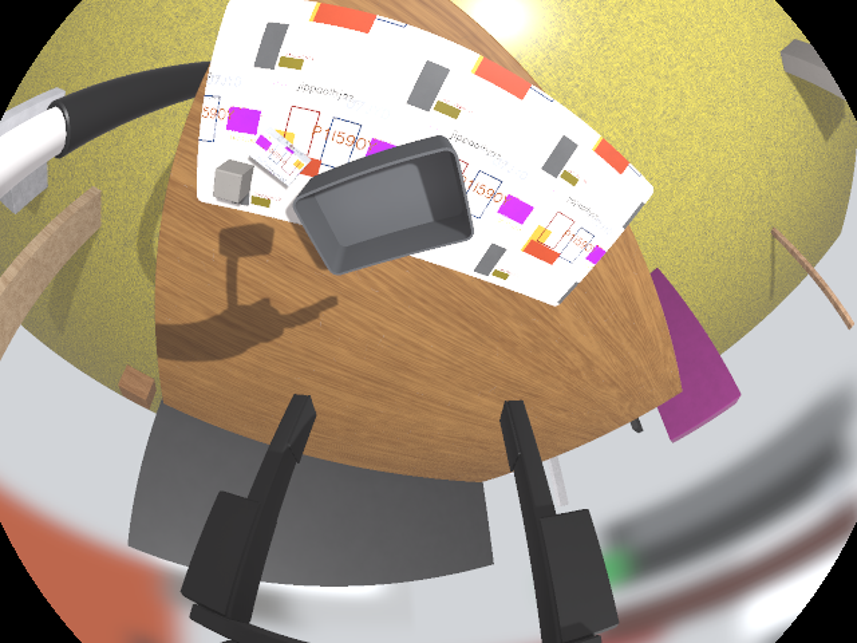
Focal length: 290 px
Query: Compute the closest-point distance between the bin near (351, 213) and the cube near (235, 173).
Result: 6.5 cm
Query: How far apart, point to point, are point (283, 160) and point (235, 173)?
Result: 5.1 cm
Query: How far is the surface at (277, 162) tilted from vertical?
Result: 90°
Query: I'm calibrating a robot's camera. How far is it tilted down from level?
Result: 42°
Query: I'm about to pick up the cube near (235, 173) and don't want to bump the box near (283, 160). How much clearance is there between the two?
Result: 1.4 cm
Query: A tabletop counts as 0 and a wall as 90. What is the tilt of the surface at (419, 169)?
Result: 0°
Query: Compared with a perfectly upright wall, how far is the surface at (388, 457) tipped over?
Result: 90°
